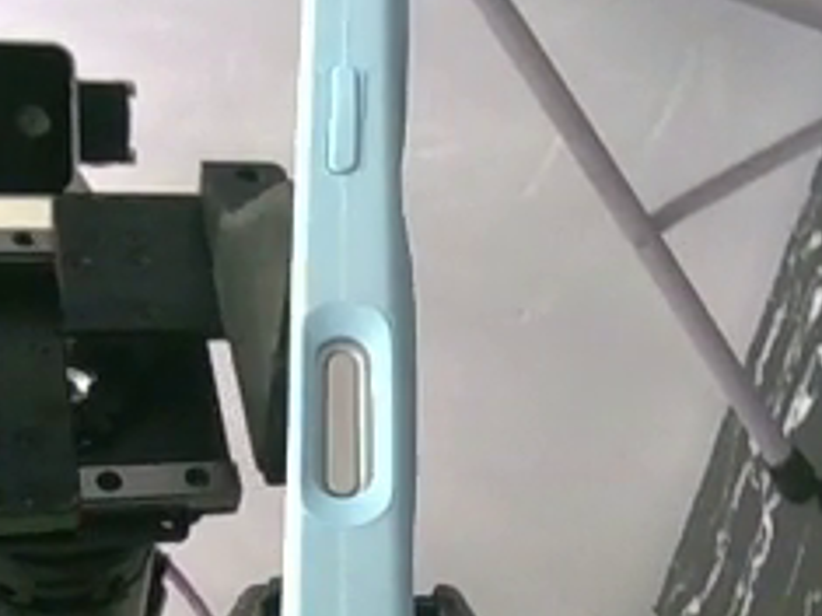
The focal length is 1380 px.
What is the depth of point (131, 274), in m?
0.336
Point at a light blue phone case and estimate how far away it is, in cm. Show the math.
Pixel: (351, 446)
Edges: (287, 493), (413, 492)
Size in the image = sqrt((413 - 287)^2 + (493 - 492)^2) = 126 px
Actual size: about 1.2 cm
Distance from the camera = focal length * actual size / size in the image = 1380 * 1.2 / 126 = 13.1 cm
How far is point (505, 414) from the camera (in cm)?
84.7
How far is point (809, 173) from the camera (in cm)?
79.3
